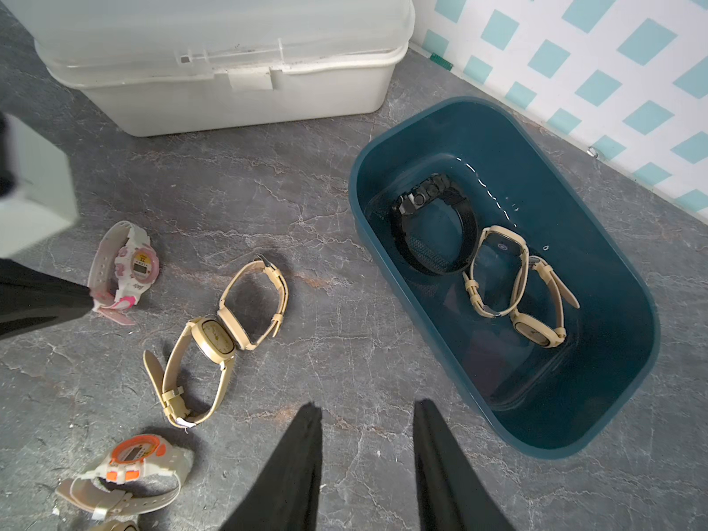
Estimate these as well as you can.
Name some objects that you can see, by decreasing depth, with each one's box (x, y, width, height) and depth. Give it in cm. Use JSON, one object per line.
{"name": "beige watch", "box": [462, 225, 67, 93], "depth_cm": 26.2}
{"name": "beige watch", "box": [510, 257, 70, 91], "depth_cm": 25.1}
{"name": "black watch", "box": [390, 173, 89, 103], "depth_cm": 24.8}
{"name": "dark teal plastic bin", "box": [349, 97, 311, 361], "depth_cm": 24.1}
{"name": "white and pink watch", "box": [88, 221, 71, 105], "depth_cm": 22.5}
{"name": "beige watch", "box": [143, 255, 145, 174], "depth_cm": 21.7}
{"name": "white plastic storage box", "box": [4, 0, 411, 136], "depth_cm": 21.0}
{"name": "white and orange watch", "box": [55, 434, 138, 86], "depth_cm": 19.5}

